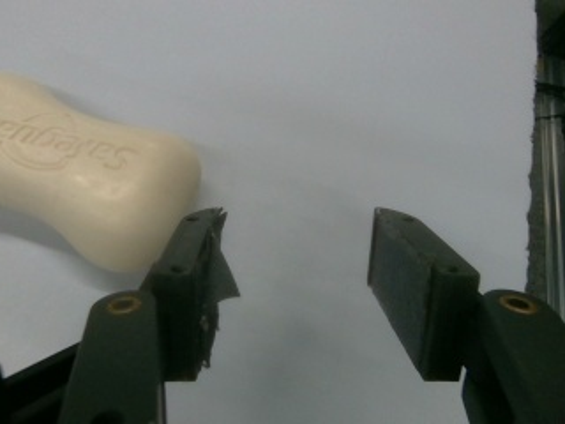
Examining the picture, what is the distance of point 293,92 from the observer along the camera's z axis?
0.182 m

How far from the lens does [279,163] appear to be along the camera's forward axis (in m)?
0.166

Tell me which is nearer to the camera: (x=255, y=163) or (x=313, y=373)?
(x=313, y=373)

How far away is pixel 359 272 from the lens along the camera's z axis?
15.4cm

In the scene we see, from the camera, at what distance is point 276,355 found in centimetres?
13.6

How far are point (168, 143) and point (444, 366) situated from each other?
99 millimetres

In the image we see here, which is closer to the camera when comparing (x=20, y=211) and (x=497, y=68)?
(x=20, y=211)

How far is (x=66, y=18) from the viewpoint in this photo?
176 millimetres

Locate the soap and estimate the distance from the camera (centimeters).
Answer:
(55, 166), 11.4 centimeters

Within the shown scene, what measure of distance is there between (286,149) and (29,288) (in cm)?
11.3

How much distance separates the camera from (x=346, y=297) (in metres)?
0.149

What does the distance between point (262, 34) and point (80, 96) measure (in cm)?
9.2

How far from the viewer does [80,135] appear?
0.120 m

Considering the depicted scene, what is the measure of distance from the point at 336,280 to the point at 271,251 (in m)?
0.028

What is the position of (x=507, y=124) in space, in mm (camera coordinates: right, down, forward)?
(111, -43, 196)

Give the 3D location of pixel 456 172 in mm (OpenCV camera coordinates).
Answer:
(79, -18, 180)

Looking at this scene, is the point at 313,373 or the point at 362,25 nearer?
the point at 313,373

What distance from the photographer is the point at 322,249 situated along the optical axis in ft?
0.505
